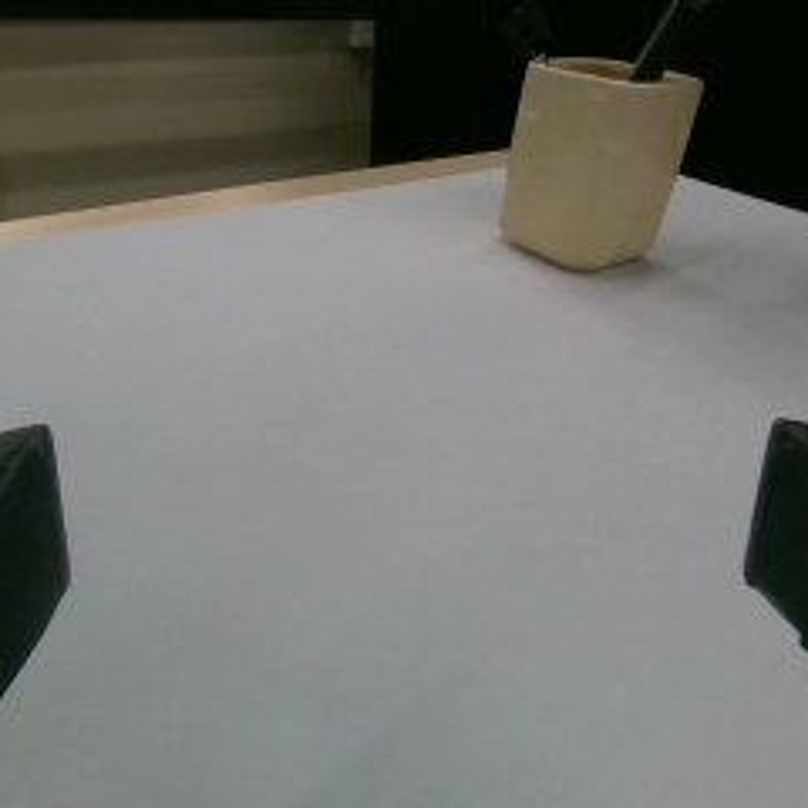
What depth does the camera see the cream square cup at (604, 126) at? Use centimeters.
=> 39.6
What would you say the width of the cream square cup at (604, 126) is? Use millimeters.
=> 94
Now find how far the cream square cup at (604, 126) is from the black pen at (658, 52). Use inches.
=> 2.2
